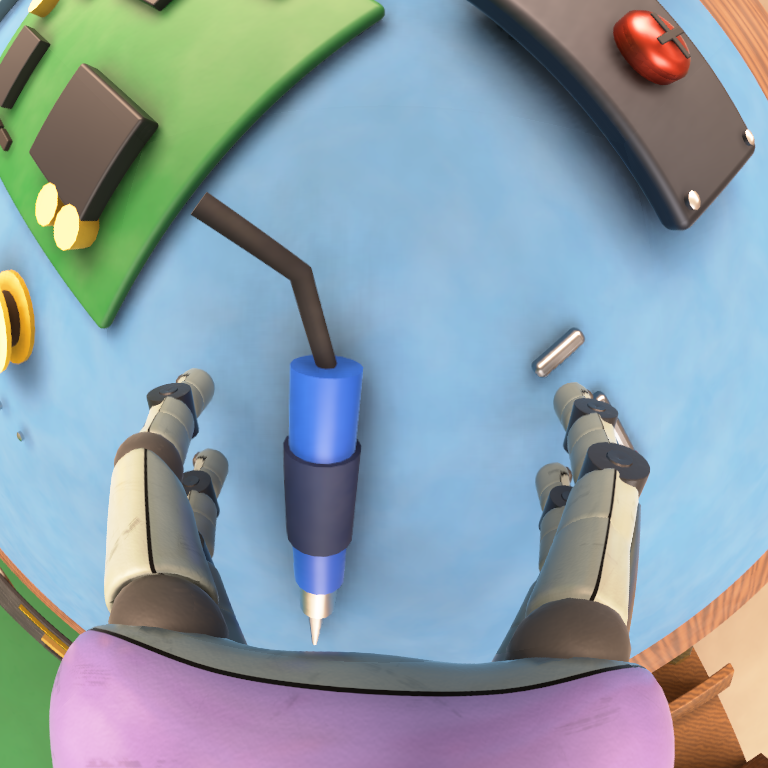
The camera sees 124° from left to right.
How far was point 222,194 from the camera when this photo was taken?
12.4 centimetres

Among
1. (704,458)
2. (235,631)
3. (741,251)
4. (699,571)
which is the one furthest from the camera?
(699,571)

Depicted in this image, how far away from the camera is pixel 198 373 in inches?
4.78

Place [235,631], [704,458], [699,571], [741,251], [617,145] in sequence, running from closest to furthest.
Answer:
[235,631] < [617,145] < [741,251] < [704,458] < [699,571]

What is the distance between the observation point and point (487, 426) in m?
0.158

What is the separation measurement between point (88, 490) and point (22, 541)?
266 millimetres

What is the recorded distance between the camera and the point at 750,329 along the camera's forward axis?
13.2cm

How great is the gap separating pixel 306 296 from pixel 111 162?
0.111 m

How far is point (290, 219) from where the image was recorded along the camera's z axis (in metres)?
0.129

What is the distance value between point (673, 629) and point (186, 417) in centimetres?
52.7

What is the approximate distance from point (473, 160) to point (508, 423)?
0.116m

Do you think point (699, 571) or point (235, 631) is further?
point (699, 571)

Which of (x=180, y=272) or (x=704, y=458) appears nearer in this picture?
(x=180, y=272)

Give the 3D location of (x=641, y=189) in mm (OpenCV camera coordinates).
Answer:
(117, -89, 114)

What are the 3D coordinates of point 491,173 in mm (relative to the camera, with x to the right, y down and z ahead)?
(43, -83, 119)

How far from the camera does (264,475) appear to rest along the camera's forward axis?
173 millimetres

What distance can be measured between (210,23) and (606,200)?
194 millimetres

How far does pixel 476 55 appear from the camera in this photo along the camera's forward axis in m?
0.099

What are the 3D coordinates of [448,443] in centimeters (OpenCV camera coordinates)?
(3.0, 2.8, 16.2)

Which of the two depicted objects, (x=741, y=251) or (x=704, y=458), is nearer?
(x=741, y=251)

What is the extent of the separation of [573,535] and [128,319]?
19.6 centimetres

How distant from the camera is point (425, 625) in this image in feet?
0.717

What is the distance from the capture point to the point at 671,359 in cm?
14.2
